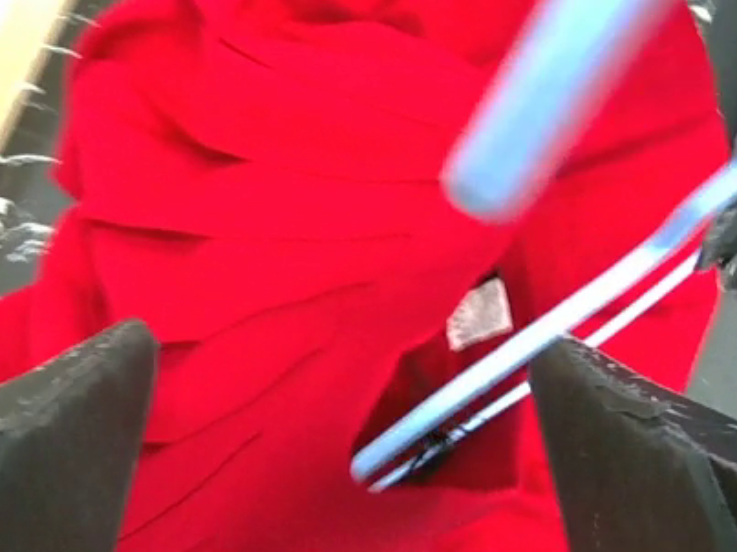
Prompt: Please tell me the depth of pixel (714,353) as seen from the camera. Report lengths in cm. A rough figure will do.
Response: 38 cm

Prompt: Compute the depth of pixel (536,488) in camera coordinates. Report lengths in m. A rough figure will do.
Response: 0.36 m

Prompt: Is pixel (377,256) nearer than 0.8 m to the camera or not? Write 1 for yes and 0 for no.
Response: 1

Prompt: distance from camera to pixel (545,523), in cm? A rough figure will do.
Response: 35 cm

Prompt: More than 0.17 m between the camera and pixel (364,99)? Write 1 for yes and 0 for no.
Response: 1

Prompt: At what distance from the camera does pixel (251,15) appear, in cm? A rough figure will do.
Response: 39 cm

